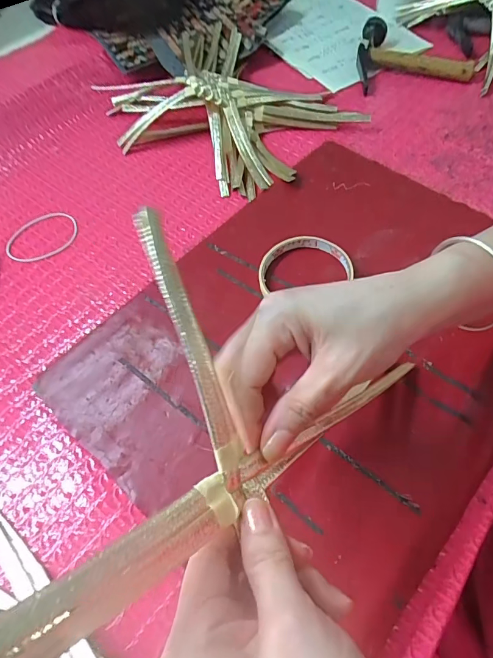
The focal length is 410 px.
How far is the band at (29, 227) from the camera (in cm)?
43.0
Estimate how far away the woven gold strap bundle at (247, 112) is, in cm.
50.0
